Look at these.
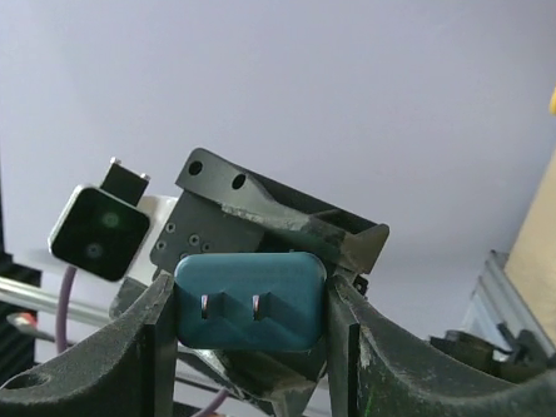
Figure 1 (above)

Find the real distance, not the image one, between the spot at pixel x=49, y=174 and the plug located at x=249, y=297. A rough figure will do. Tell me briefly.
It's about 0.88 m.
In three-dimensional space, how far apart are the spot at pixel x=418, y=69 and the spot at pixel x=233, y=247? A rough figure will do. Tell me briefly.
Around 0.60 m, point to point.
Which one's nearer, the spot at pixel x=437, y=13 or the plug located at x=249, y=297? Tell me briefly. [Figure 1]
the plug located at x=249, y=297
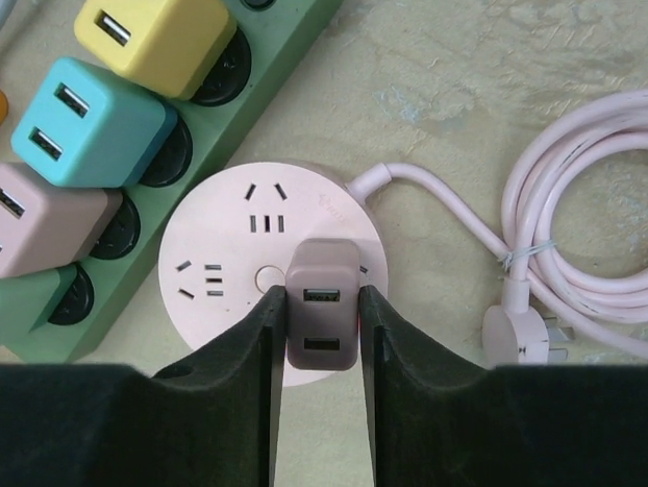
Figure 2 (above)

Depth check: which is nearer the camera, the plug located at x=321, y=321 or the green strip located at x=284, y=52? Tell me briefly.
Looks like the plug.
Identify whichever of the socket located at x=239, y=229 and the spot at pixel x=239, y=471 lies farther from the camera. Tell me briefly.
Farther: the socket located at x=239, y=229
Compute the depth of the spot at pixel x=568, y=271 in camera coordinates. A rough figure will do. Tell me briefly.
Roughly 0.19 m.
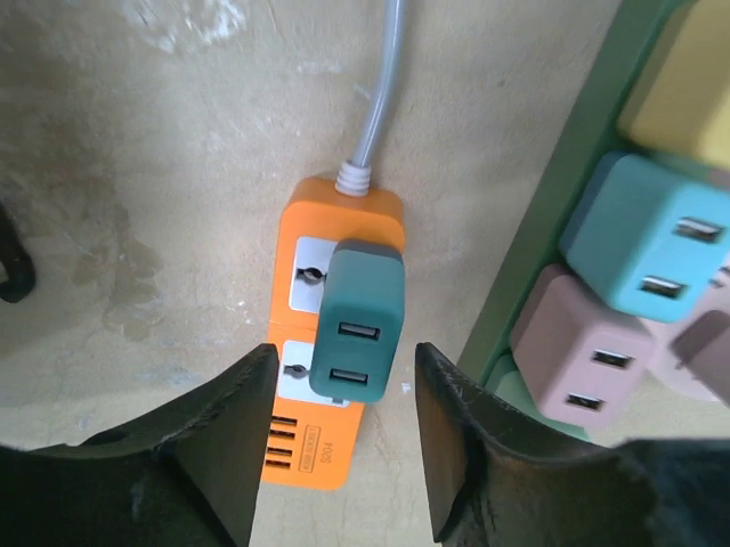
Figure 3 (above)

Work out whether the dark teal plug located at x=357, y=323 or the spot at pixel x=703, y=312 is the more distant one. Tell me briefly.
the spot at pixel x=703, y=312
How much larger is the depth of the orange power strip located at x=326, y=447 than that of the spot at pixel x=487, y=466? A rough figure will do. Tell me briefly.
By about 0.16 m.
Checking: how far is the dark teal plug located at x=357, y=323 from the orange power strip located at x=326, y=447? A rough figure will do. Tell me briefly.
0.11 m or so.
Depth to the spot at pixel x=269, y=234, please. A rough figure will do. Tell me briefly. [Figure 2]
About 0.18 m.
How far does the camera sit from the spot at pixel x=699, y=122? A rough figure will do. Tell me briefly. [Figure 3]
I'd say 0.11 m.
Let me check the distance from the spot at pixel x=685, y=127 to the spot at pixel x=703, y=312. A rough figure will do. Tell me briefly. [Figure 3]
Around 0.10 m.
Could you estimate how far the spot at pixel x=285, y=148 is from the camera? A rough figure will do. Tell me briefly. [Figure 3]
Roughly 0.18 m.
